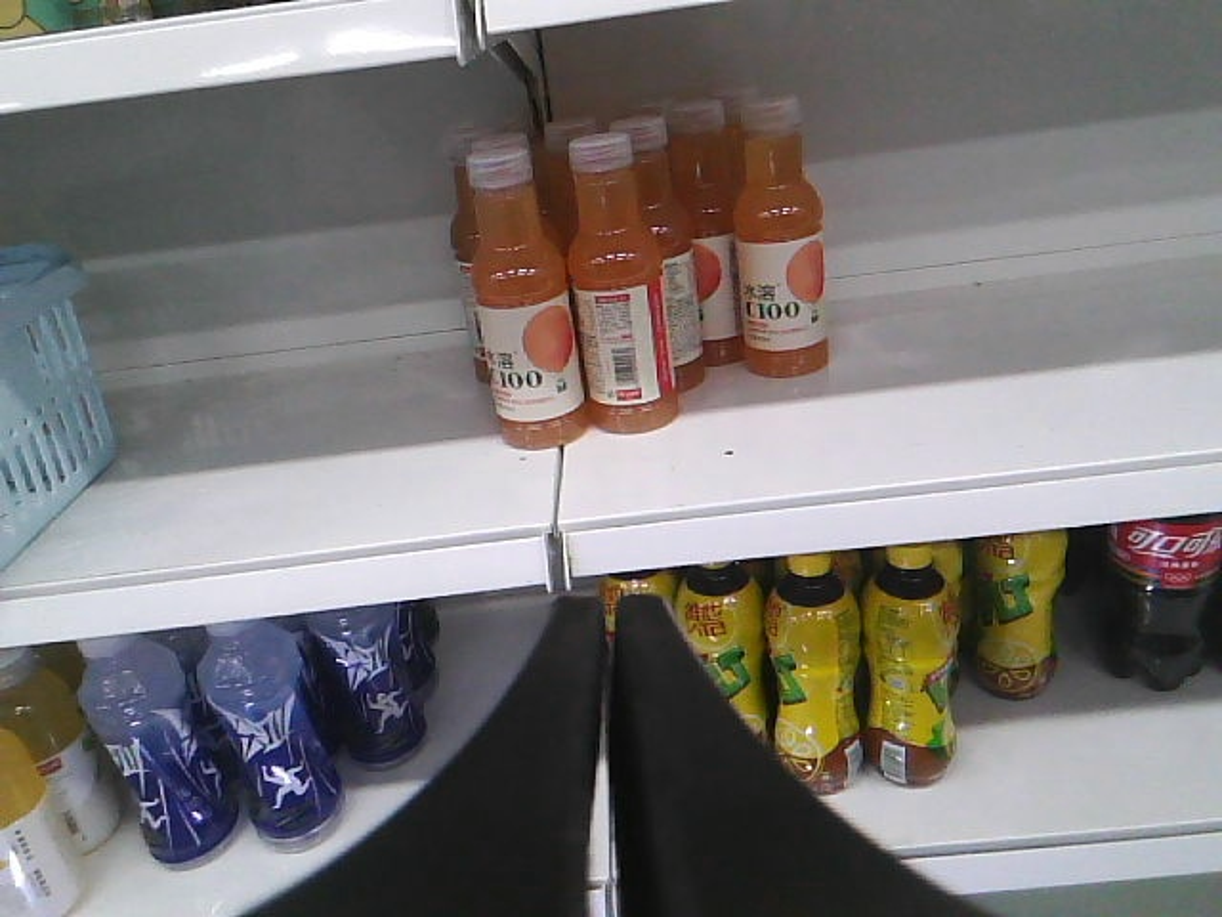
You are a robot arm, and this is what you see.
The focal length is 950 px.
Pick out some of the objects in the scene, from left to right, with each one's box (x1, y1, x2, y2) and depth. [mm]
- light blue plastic basket: [0, 245, 115, 569], 654 mm
- yellow bottle with white label: [0, 648, 120, 854], 714 mm
- blue bottle: [78, 636, 239, 867], 686 mm
- blue bottle: [199, 621, 344, 850], 690 mm
- blue bottle: [307, 604, 426, 768], 803 mm
- blue bottle: [397, 600, 439, 699], 873 mm
- orange sauce bottle: [445, 126, 489, 382], 698 mm
- orange sauce bottle: [468, 147, 586, 449], 612 mm
- orange sauce bottle: [542, 117, 598, 254], 635 mm
- orange sauce bottle: [569, 134, 678, 434], 615 mm
- orange sauce bottle: [611, 115, 705, 392], 658 mm
- orange sauce bottle: [668, 99, 743, 367], 694 mm
- yellow bottle with white label: [676, 562, 768, 739], 695 mm
- orange sauce bottle: [735, 96, 829, 376], 673 mm
- yellow bottle with white label: [766, 554, 861, 795], 669 mm
- yellow bottle with white label: [863, 543, 957, 785], 696 mm
- yellow bottle with white label: [974, 529, 1067, 699], 736 mm
- dark soda bottle: [1104, 514, 1222, 690], 729 mm

